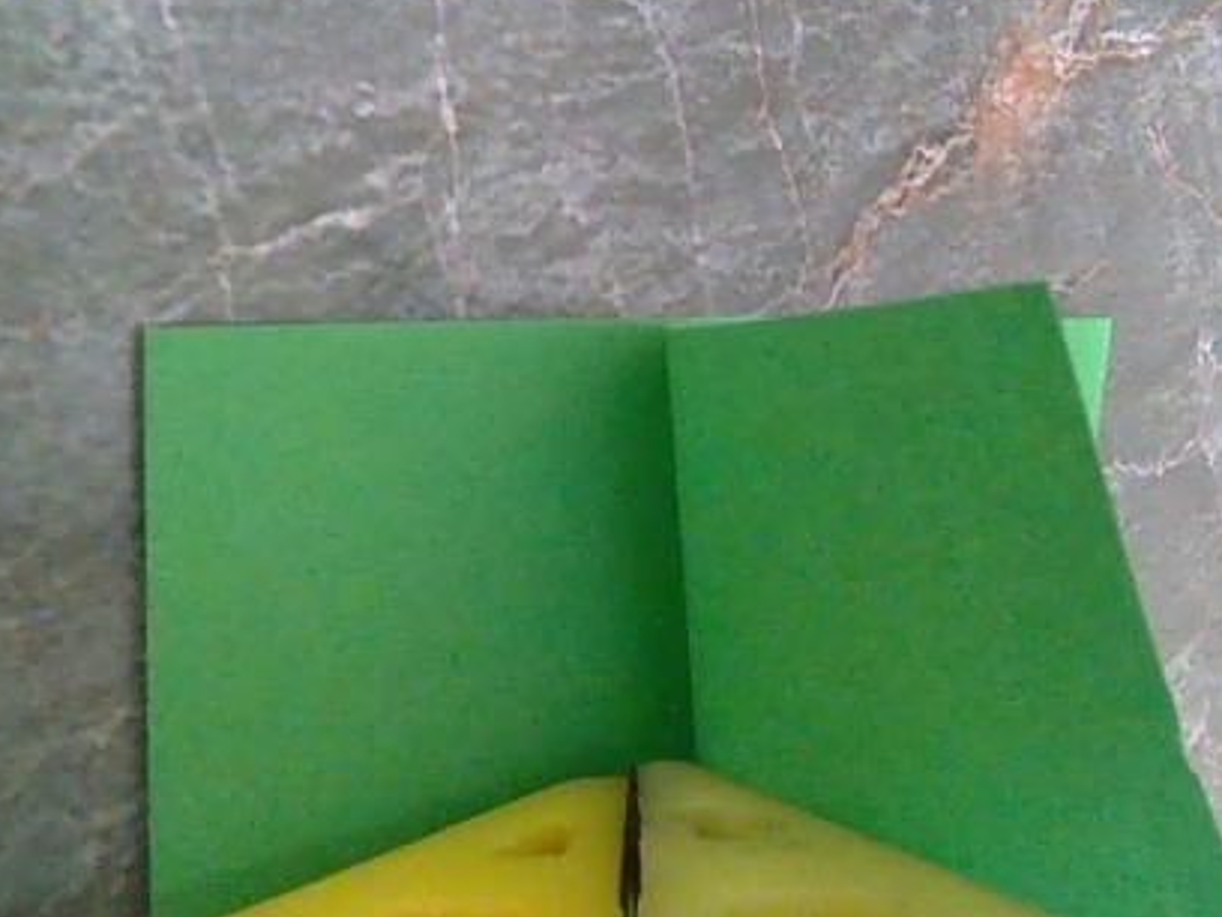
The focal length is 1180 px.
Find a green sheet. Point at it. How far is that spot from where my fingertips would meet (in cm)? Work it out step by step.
Where the fingertips would meet: at (638, 828), depth: about 9.4 cm
Green sheet: at (429, 531), depth: about 7.8 cm
Ahead = object depth - fingertip depth = 7.8 - 9.4 = -1.6 cm
Right of the fingertips: about -1.4 cm
Down from the fingertips: about -2.5 cm
Straight-line distance = sqrt(ahead^2 + right^2 + down^2) = sqrt((-1.6)^2 + (-1.4)^2 + (-2.5)^2) = 3.3 cm
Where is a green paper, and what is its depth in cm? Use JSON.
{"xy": [926, 660], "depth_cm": 7.1}
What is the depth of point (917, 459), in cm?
6.9
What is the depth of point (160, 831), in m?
0.071
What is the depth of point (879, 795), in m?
0.075
